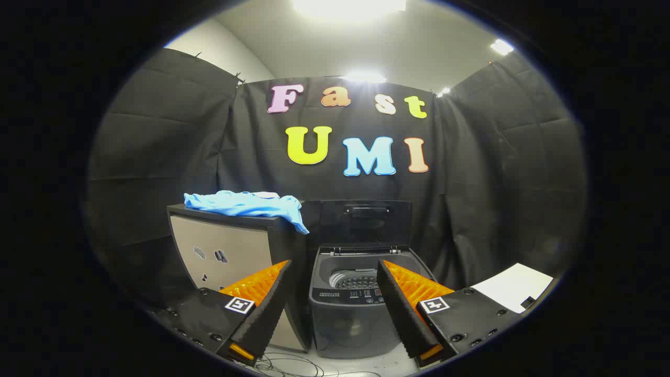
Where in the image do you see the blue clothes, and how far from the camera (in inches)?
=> (x=245, y=204), 13.8 inches
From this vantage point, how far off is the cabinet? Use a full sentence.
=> From the viewpoint of this photo, the cabinet is 13.4 inches away.
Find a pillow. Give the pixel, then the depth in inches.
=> I don't see any pillow in this image.
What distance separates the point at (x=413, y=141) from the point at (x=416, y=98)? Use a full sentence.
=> The straight-line distance between the point at (x=413, y=141) and the point at (x=416, y=98) is 19.9 inches.
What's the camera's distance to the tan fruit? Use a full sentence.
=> I don't see a tan fruit.
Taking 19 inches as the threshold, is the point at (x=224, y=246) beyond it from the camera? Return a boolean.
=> False
